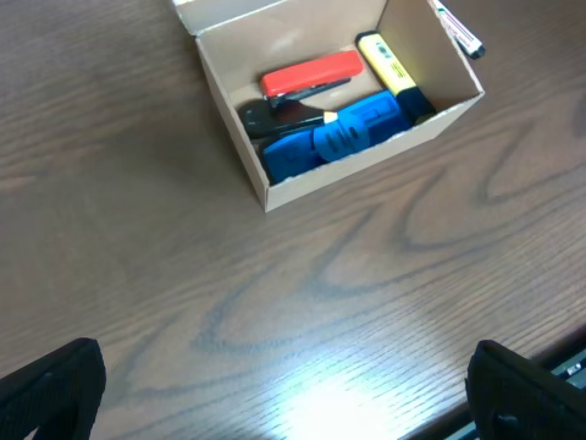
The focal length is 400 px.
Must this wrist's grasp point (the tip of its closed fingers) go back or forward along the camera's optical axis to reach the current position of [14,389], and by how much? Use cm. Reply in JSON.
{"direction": "back", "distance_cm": 2.9}

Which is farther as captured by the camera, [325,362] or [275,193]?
[325,362]

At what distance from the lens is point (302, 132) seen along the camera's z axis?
37.7cm

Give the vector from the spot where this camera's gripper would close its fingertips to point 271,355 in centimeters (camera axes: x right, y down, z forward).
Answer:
(-1.6, 9.0, 26.9)

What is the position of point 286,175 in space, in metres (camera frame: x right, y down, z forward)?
(-0.007, -0.043, 0.379)

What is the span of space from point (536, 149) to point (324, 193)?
0.230m

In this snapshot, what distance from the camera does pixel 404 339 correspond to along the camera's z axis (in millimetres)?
375

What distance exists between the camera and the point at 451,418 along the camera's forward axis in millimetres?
366

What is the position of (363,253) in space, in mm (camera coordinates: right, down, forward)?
(68, 32, 386)

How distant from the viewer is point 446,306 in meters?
0.383

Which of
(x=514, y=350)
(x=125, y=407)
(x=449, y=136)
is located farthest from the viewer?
(x=449, y=136)

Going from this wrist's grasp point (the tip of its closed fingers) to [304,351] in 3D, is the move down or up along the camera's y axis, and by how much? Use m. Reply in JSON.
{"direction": "down", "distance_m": 0.087}

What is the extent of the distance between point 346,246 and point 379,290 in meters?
0.052

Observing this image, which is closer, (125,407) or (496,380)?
(496,380)

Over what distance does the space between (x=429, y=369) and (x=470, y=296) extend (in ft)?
0.266

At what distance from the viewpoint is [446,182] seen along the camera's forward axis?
0.405m

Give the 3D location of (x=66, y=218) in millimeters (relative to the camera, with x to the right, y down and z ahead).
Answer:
(-217, -2, 372)

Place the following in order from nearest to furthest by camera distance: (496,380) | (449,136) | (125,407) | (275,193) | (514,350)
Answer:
1. (496,380)
2. (275,193)
3. (125,407)
4. (514,350)
5. (449,136)

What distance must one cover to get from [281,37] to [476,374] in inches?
13.26

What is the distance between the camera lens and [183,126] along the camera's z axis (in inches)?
15.60

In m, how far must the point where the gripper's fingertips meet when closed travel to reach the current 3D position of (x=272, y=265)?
0.284

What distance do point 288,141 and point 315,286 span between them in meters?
0.140

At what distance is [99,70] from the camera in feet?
1.314

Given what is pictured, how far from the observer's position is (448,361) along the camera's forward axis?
0.375 meters

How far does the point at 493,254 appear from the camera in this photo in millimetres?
396

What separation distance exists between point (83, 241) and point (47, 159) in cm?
9.1

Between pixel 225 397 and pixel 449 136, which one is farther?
pixel 449 136
